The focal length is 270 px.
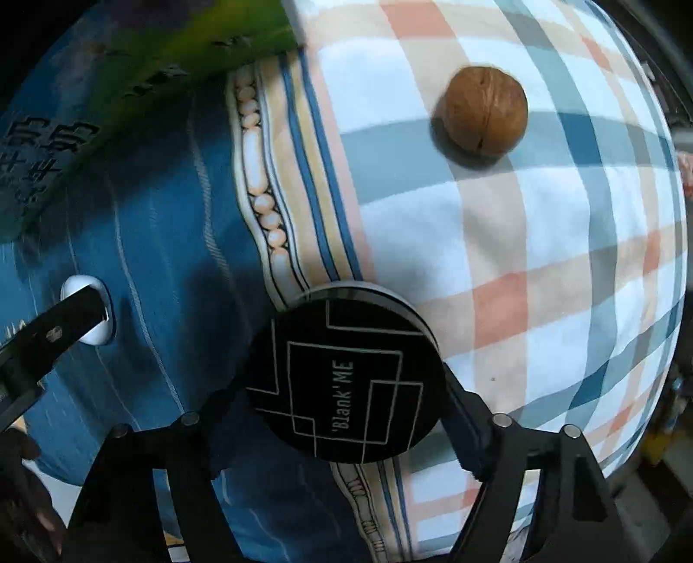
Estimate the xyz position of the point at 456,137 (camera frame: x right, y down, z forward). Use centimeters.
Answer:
(3.9, -5.3, 7.3)

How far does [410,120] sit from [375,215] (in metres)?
0.04

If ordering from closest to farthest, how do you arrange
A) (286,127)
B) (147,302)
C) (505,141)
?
(505,141)
(286,127)
(147,302)

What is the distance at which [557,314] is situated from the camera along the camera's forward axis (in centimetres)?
9.4

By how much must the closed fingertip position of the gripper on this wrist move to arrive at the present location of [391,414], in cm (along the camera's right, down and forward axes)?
(1.5, 0.3, -4.8)

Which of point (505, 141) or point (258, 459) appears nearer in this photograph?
point (505, 141)

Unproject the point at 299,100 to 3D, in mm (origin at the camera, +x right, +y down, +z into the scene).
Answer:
(-17, -73, 80)

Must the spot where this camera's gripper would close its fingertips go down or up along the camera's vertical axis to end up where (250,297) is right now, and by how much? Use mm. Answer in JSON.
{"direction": "up", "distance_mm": 35}

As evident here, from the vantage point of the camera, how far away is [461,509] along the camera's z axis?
13.5 cm

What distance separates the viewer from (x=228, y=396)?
0.279 ft

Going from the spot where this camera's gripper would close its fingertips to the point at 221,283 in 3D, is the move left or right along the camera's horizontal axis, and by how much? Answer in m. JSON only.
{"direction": "left", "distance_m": 0.051}

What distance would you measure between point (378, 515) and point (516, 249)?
0.18 meters

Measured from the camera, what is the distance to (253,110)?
0.265ft

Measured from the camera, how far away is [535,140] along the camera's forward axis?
7.6 cm

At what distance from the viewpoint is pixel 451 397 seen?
8.1 centimetres

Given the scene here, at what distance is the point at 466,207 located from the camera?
3.44 inches

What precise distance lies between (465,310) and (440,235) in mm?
31

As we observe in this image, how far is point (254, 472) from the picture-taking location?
0.13 m

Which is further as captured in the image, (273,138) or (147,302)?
(147,302)

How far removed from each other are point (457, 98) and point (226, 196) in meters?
0.09

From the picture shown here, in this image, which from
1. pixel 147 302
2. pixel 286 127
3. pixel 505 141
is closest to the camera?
pixel 505 141

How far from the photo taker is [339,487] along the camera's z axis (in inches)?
5.09

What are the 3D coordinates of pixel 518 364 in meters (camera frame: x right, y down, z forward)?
(0.082, 0.033, 0.102)

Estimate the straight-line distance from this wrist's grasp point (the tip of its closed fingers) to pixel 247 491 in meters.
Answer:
0.12

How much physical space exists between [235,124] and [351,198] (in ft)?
0.18

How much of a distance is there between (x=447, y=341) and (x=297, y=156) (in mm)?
92

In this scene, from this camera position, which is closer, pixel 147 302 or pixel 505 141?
pixel 505 141
